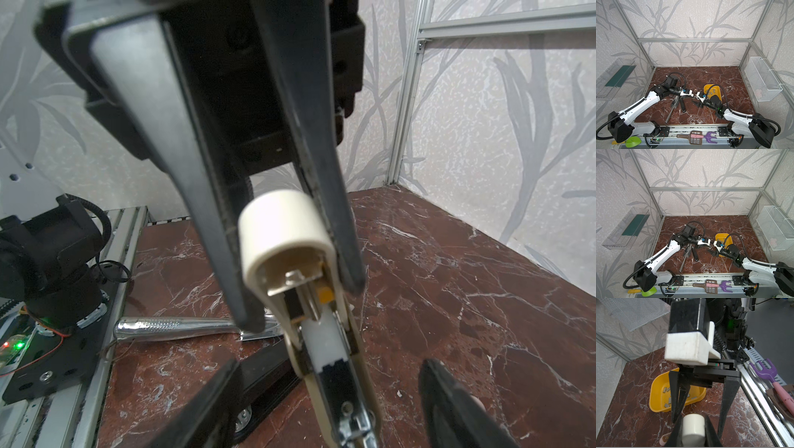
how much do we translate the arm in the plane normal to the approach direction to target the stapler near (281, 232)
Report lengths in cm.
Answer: 1 to the left; 6 up
